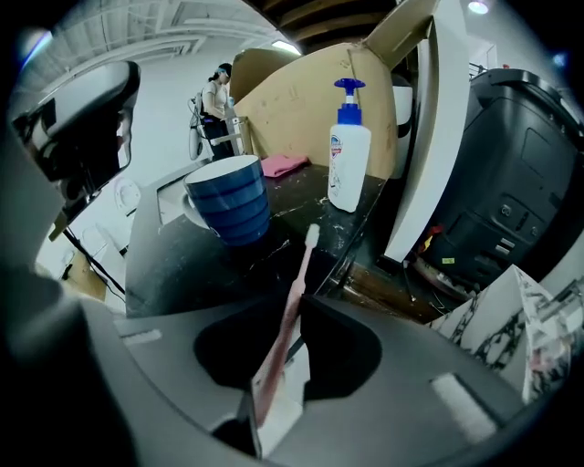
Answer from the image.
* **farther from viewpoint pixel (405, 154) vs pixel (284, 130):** pixel (405, 154)
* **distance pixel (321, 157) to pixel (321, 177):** 9.2 cm
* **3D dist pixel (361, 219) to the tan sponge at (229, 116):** no tan sponge in view
